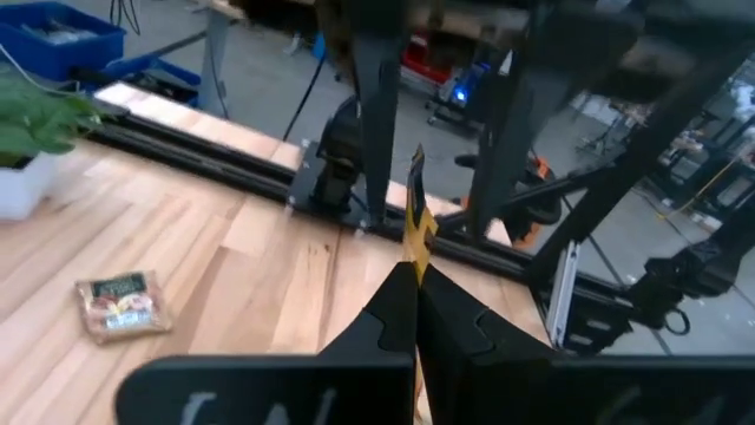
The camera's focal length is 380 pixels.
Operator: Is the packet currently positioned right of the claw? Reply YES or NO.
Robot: NO
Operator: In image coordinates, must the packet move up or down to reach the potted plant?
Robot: Up
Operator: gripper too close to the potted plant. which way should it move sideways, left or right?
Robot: Right
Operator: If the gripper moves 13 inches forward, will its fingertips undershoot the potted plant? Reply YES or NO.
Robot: NO
